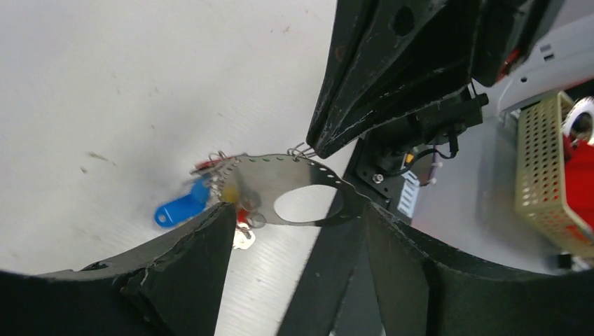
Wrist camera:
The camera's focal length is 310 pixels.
The arm's lateral step to align the jaws with the silver screw at (378, 178) is 105 millimeters to the right.
The silver screw at (378, 178) lies ahead of the gripper tips, along the gripper axis, by 177 millimeters.
